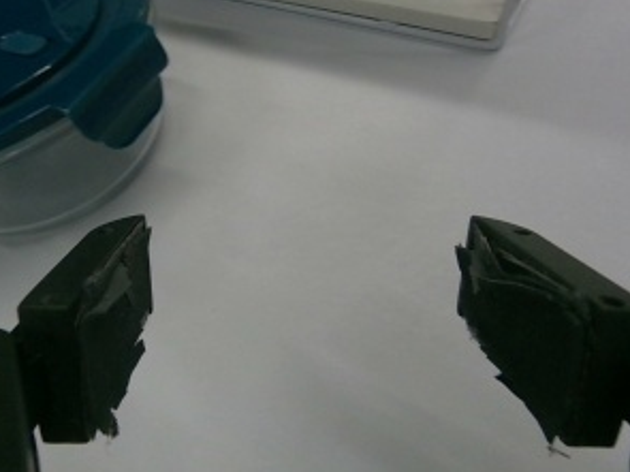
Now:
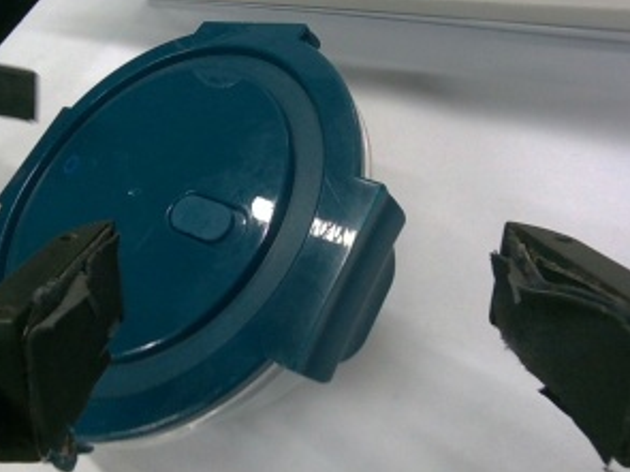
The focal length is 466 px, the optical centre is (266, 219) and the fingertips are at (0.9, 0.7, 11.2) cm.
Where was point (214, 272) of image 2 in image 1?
[23, 71]
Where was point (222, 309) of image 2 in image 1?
[22, 92]
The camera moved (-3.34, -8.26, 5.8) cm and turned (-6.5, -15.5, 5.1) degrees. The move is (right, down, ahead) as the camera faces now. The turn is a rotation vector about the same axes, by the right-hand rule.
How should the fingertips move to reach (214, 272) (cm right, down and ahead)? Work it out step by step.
In image 1: (23, 71)
Lens distortion: small
Without the rotation = (23, 71) rotated by (6.5, 15.5, -5.1) degrees = (147, 44)
Disparity in y = 44 - 272 = -228 px
Pixels from centre = 44 - 219 = -175 px
Depth = (focal length * move down - pixels from centre * move ahead) / disparity = (466 * (-8.26) - (-175) * 5.8) / (-228) = (-3849.16 - (-1015)) / (-228) = -2834.16 / (-228) = 12.4 cm
Right of the camera = (x - centre x) * depth / focal length = (214 - 266) * 12.4 / 466 = -1.4 cm
Down from the camera = (y - centre y) * depth / focal length = (272 - 219) * 12.4 / 466 = 1.4 cm
Offset = (right, down, depth) - fingertips = (-1.4, 1.4, 12.4) - (0.9, 0.7, 11.2) = (-2.3, 0.7, 1.2) cm
If I closed now, would that point be between the fingertips? maybe
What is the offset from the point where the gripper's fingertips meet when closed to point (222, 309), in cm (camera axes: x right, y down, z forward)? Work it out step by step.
In image 1: (22, 92)
Lens distortion: small
Without the rotation = (22, 92) rotated by (6.5, 15.5, -5.1) degrees = (149, 65)
Disparity in y = 65 - 309 = -244 px
Pixels from centre = 65 - 219 = -154 px
Depth = (focal length * move down - pixels from centre * move ahead) / disparity = (466 * (-8.26) - (-154) * 5.8) / (-244) = (-3849.16 - (-893.2)) / (-244) = -2955.96 / (-244) = 12.1 cm
Right of the camera = (x - centre x) * depth / focal length = (222 - 266) * 12.1 / 466 = -1.1 cm
Down from the camera = (y - centre y) * depth / focal length = (309 - 219) * 12.1 / 466 = 2.3 cm
Offset = (right, down, depth) - fingertips = (-1.1, 2.3, 12.1) - (0.9, 0.7, 11.2) = (-2.0, 1.6, 0.9) cm
If I closed now, would that point be between the fingertips? no
